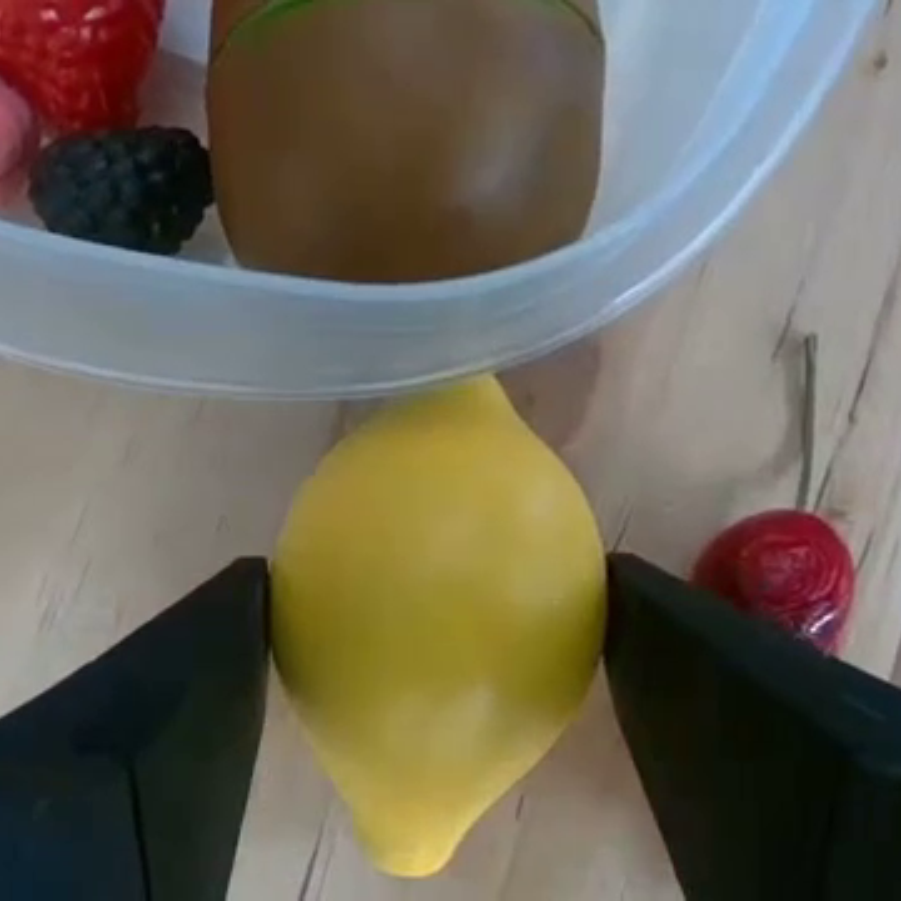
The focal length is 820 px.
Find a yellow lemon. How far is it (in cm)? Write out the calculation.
Pixel: (439, 554)
Opposite edges: (350, 437), (526, 768)
Apparent size = √((526 - 350)² + (768 - 437)²) = 375 px
Real size ≈ 4.4 cm
Distance = focal length · real size / apparent size = 820 · 4.4 / 375 = 9.6 cm
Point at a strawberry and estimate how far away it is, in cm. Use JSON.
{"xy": [66, 48], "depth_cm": 11.3}
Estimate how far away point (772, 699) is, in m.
0.067
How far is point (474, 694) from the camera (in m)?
0.089
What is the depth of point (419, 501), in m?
0.092
